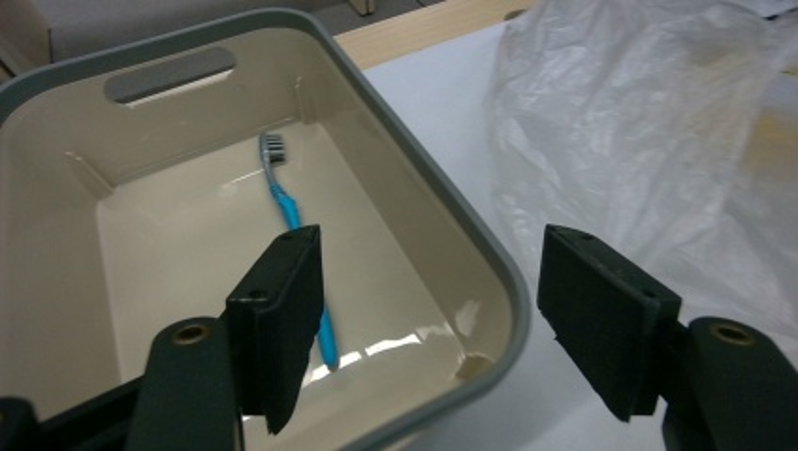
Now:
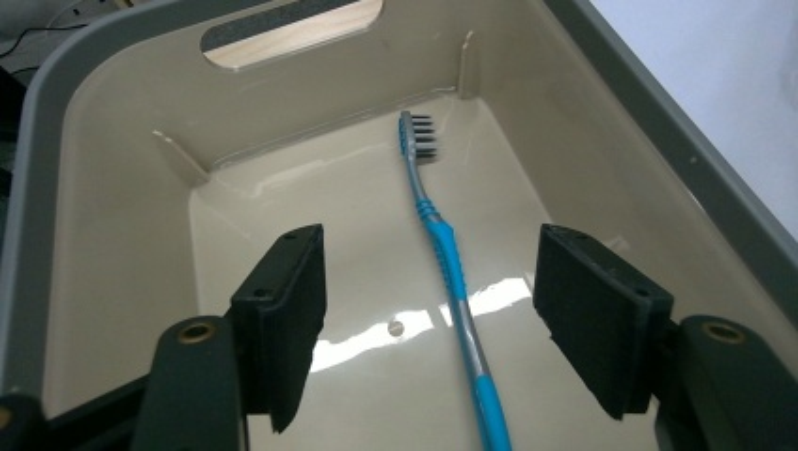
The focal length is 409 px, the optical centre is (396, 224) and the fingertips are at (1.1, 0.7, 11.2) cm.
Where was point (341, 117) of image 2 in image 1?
[218, 141]
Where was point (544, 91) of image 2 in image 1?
[356, 118]
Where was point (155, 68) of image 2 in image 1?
[68, 105]
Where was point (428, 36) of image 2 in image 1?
[268, 81]
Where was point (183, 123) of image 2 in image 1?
[91, 146]
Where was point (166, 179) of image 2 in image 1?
[77, 192]
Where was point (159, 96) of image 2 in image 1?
[71, 126]
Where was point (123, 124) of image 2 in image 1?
[42, 145]
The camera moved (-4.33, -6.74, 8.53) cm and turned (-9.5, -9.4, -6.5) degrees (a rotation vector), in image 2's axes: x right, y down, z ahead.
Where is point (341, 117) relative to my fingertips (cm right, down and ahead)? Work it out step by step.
Match in image 1: (218, 141)
Lens distortion: small
With the camera's turn undone = (218, 141) rotated by (9.5, 9.4, 6.5) degrees = (300, 58)
Disparity in y = 58 - 117 = -59 px
Pixels from centre = 58 - 224 = -166 px
Depth = (focal length · move down - pixels from centre · move ahead) / disparity = (409 · (-6.74) - (-166) · 8.53) / (-59) = (-2756.66 - (-1415.98)) / (-59) = -1340.68 / (-59) = 22.7 cm
Right of the camera = (x - centre x) · depth / focal length = (341 - 396) · 22.7 / 409 = -3.1 cm
Down from the camera = (y - centre y) · depth / focal length = (117 - 224) · 22.7 / 409 = -5.9 cm
Offset = (right, down, depth) - fingertips = (-3.1, -5.9, 22.7) - (1.1, 0.7, 11.2) = (-4.2, -6.6, 11.5) cm
Between the fingers? no
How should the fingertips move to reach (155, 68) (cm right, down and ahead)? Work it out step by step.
Match in image 1: (68, 105)
Lens distortion: small
With the camera's turn undone = (68, 105) rotated by (9.5, 9.4, 6.5) degrees = (167, 12)
Disparity in y = 12 - 68 = -56 px
Pixels from centre = 12 - 224 = -212 px
Depth = (focal length · move down - pixels from centre · move ahead) / disparity = (409 · (-6.74) - (-212) · 8.53) / (-56) = (-2756.66 - (-1808.36)) / (-56) = -948.3 / (-56) = 16.9 cm
Right of the camera ≈ -10.1 cm
Down from the camera ≈ -6.6 cm
Offset = (right, down, depth) - fingertips = (-10.1, -6.6, 16.9) - (1.1, 0.7, 11.2) = (-11.2, -7.3, 5.7) cm
Between the fingers? no
